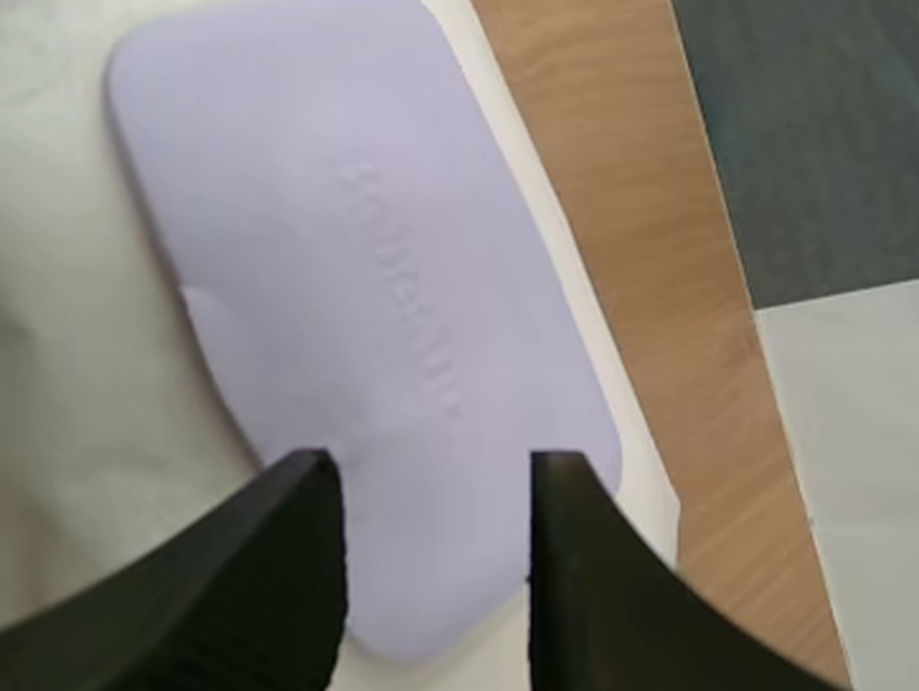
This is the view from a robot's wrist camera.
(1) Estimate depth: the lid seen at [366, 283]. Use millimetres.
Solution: 164 mm.
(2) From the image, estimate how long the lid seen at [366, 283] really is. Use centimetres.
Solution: 11.1 cm.
